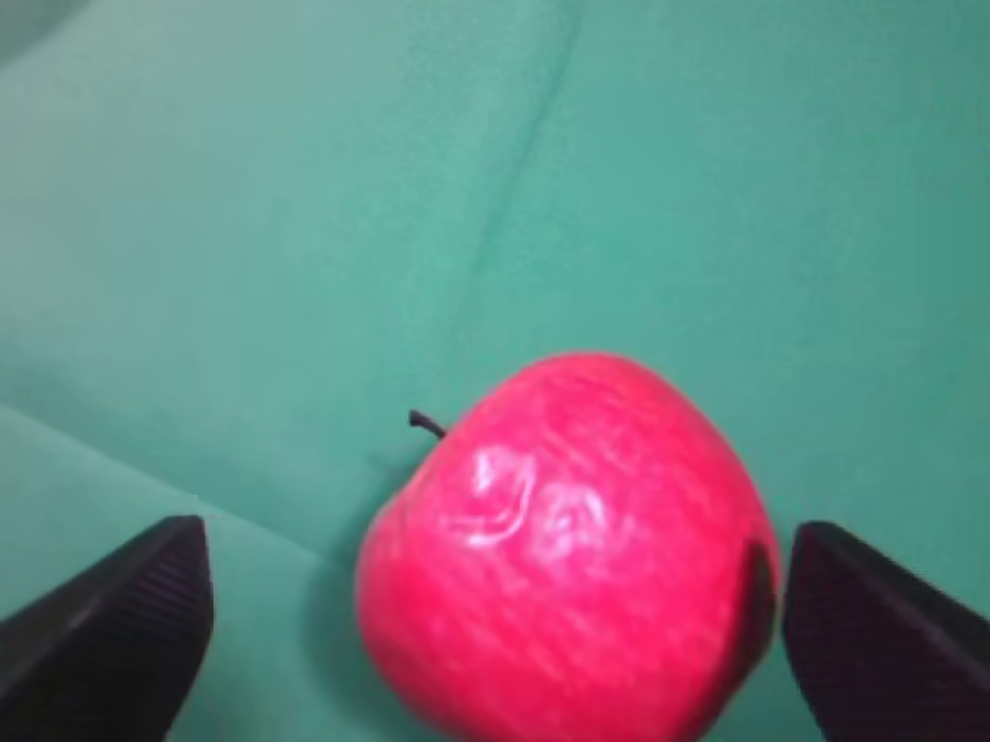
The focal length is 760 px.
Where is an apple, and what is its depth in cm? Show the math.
Position in the image: (565, 541)
Edge pixels: (431, 453), (726, 704)
Span in the image = sqrt((726 - 431)^2 + (704 - 453)^2) = 387 px
Actual span ≈ 6.3 cm
Distance from the camera = focal length * actual span / span in the image = 760 * 6.3 / 387 = 12.4 cm
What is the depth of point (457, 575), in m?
0.119
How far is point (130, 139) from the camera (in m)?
0.201
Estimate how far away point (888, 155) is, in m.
0.204
